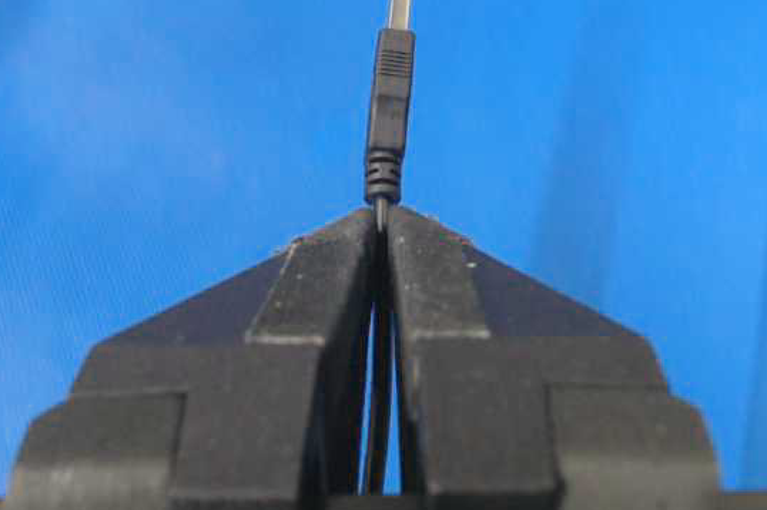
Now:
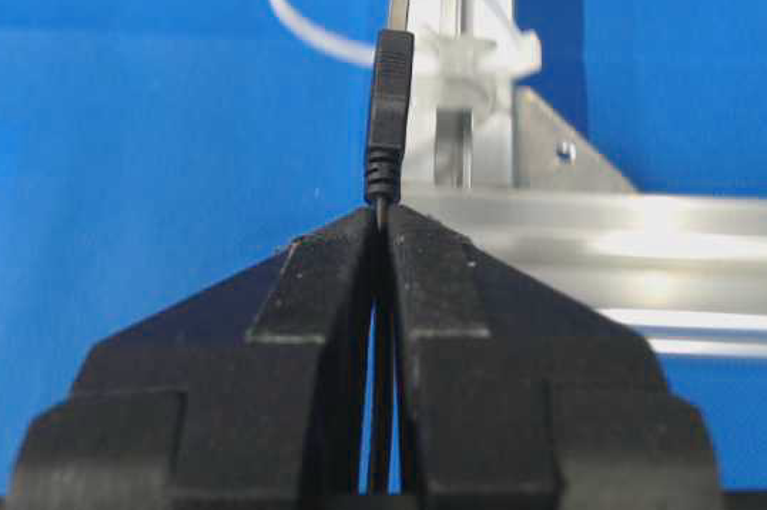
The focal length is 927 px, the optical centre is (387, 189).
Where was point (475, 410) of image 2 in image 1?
on the gripper
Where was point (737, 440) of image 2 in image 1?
out of view
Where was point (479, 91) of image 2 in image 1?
out of view
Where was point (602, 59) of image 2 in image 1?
out of view
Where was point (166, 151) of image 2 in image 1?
out of view
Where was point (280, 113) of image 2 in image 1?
out of view
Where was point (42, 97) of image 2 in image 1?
out of view
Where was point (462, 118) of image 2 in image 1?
out of view
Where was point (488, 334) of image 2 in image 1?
on the gripper
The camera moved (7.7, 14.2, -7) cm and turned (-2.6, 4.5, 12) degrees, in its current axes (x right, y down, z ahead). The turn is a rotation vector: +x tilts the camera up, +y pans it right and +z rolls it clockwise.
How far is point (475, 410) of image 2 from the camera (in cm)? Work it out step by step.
Match in image 1: it moves with the camera, so can't triangulate
Depth by eye ≈ 7.2 cm
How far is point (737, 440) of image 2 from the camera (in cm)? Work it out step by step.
Match in image 1: out of view, so can't triangulate
Depth by eye ≈ 20.5 cm
